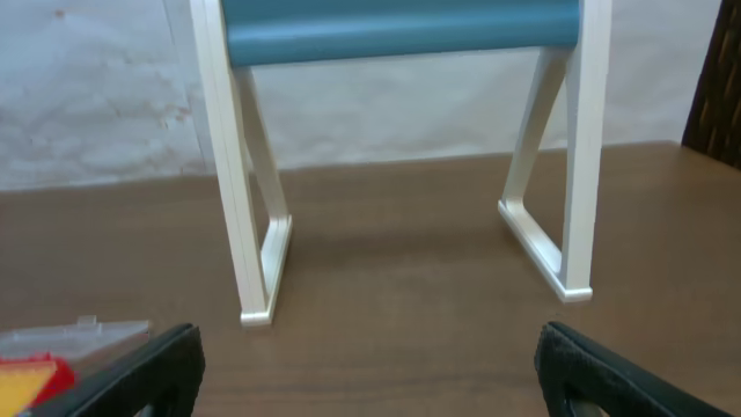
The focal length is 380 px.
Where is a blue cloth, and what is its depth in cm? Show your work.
Pixel: (281, 30)
Endpoints: (227, 33), (578, 33)
Apparent span = 578 - 227 = 351 px
True span: about 25.6 cm
Distance = focal length * true span / apparent span = 380 * 25.6 / 351 = 27.7 cm
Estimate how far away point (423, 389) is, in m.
0.27
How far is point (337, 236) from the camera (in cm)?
44.9
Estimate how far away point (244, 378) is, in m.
0.29
